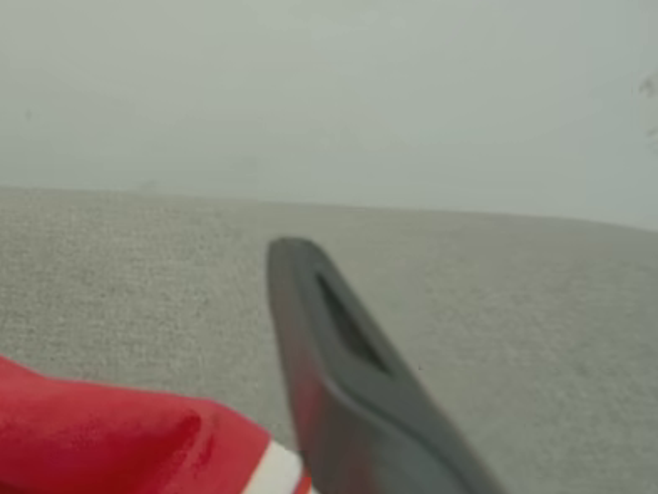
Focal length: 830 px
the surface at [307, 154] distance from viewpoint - 618 millimeters
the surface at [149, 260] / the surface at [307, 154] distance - 290 millimeters
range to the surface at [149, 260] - 345 millimeters
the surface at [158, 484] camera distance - 188 millimeters
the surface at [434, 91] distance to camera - 610 millimeters
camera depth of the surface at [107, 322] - 296 millimeters
